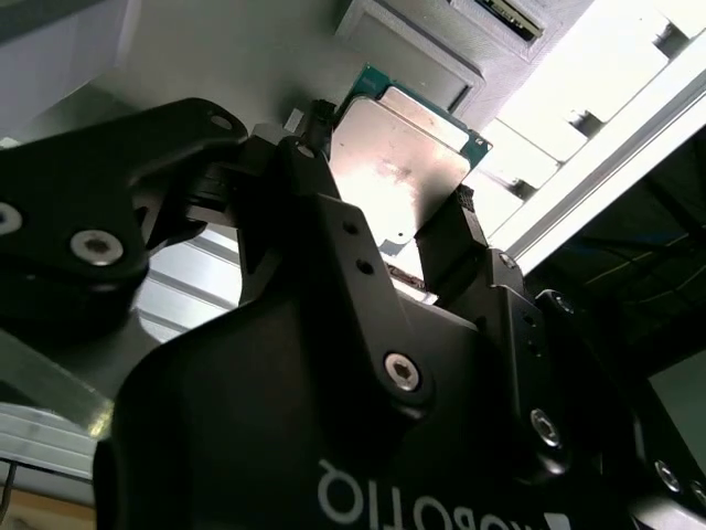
Which object has the greater depth, the spot at pixel (703, 271) or the spot at pixel (455, 352)? Reply in plain English.

The spot at pixel (703, 271), it's more distant.

What's the spatial distance between the spot at pixel (653, 433) and the spot at pixel (44, 318)? Reply in plain English.

I get 120 millimeters.

Range to the spot at pixel (99, 203)? Reply in plain English.

70 millimeters.

So how far away from us is the spot at pixel (44, 318) in this picture? Reply in plain English.

That's 61 millimeters.

Range to the spot at pixel (403, 158)? Reply in plain English.

Somewhere near 143 millimeters.

What distance separates the spot at pixel (434, 219) from the camera? Reply in plain English.

Somewhere near 158 millimeters.

